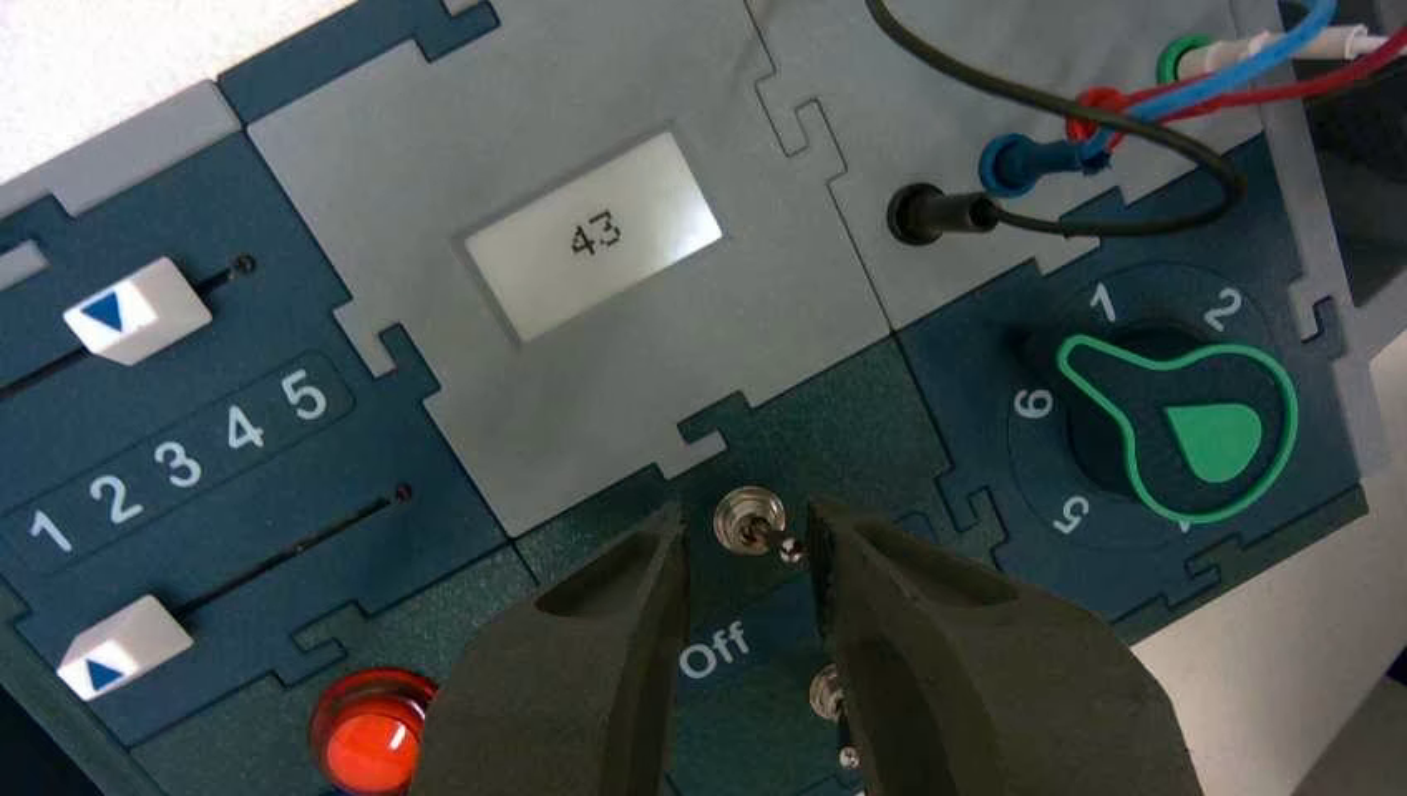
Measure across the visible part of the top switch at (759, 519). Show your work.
True span ≈ 1.6 cm
Opposite edges: (753, 555), (765, 488)
Span in pixels = √((765 − 753)² + (555 − 488)²) = 68 px
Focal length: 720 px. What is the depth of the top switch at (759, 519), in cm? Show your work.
Distance = focal length × true span ÷ span in pixels = 720 × 1.6 ÷ 68 = 16.9 cm
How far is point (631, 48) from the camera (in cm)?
14.4
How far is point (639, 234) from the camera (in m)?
0.152
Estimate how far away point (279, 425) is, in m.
0.150
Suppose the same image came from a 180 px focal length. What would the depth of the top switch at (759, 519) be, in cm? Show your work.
Distance = focal length × true span ÷ span in pixels = 180 × 1.6 ÷ 68 = 4.2 cm
